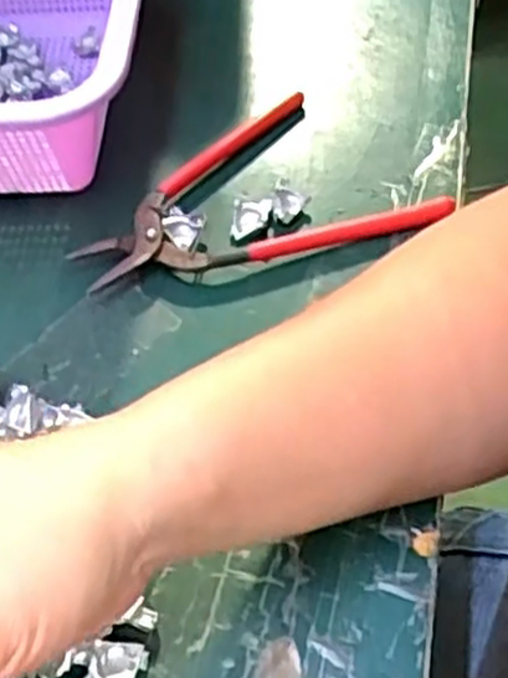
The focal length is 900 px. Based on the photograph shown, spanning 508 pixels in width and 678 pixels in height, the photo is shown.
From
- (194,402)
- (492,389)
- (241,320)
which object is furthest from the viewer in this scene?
(241,320)

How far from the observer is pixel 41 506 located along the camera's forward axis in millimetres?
224

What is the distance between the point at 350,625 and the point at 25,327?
186mm

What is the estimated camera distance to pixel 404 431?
27.6 centimetres

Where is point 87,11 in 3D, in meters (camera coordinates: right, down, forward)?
(-0.091, -0.180, 0.497)

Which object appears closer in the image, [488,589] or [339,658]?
[339,658]

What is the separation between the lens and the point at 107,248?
39.8 centimetres

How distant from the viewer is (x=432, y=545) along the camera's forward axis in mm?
320

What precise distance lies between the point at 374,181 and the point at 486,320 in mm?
157

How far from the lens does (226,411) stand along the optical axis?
0.25 meters

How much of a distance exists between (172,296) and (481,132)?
1.32m

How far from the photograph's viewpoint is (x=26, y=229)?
420mm

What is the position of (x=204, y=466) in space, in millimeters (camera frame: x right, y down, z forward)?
(-13, 34, 242)

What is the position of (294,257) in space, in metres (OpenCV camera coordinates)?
(0.018, -0.036, 0.398)

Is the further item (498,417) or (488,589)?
(488,589)

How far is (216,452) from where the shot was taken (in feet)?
0.80

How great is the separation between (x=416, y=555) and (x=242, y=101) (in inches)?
9.99

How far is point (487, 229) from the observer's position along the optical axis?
310mm

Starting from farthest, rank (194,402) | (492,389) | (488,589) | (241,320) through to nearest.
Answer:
(488,589)
(241,320)
(492,389)
(194,402)

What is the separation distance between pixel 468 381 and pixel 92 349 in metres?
0.17

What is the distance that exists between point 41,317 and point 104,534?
18.3cm

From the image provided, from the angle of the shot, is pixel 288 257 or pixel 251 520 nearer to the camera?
pixel 251 520

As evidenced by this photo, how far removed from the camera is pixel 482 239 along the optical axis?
0.30 m
